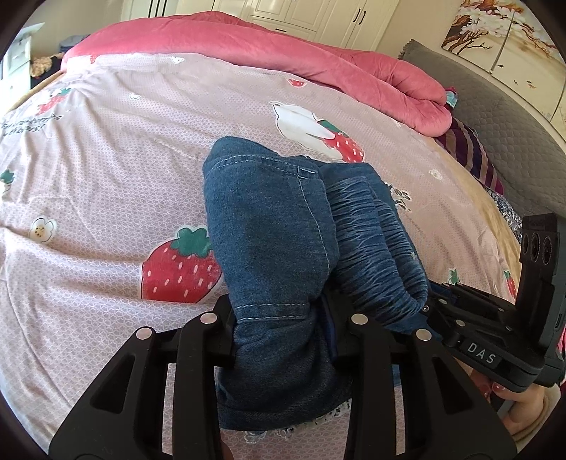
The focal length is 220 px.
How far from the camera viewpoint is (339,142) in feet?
1.003

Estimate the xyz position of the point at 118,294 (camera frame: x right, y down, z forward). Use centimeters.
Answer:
(-10.9, 4.5, 11.0)

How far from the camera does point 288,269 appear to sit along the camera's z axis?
0.091 metres

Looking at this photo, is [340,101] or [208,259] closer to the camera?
[208,259]

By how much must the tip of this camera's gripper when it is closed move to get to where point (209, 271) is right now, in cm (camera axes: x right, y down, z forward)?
(-5.1, -0.4, 1.4)

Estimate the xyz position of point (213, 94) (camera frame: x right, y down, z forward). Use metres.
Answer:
(-0.111, -0.215, 0.295)

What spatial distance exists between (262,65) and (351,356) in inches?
23.59

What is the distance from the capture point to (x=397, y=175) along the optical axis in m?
0.315

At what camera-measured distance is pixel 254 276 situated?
86 millimetres

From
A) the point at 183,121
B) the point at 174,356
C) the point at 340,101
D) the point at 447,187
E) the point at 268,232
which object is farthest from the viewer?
the point at 340,101

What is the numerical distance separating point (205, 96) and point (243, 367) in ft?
1.167

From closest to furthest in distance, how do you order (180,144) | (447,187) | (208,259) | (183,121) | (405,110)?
(208,259) → (180,144) → (183,121) → (447,187) → (405,110)

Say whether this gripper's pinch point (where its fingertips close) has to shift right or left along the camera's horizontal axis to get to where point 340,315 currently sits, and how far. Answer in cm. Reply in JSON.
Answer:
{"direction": "right", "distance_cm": 2.4}

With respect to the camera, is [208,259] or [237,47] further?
[237,47]

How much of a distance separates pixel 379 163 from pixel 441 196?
153 mm

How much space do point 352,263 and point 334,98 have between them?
473 mm

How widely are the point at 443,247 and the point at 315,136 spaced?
243mm

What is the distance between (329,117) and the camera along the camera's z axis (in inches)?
13.96

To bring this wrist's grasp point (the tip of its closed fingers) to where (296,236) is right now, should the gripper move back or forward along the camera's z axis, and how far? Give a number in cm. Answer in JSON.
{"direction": "back", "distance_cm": 3.0}

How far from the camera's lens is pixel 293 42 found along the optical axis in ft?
1.439

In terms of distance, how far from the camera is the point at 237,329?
0.249 ft

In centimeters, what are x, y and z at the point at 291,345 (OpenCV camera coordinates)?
(0.4, 4.5, 7.3)

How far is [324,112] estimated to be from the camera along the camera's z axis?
360mm

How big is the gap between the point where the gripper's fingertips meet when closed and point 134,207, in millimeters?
134

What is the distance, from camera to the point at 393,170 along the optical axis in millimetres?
320

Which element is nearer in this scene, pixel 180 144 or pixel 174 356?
pixel 174 356

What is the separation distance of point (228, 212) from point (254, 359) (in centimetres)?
6.6
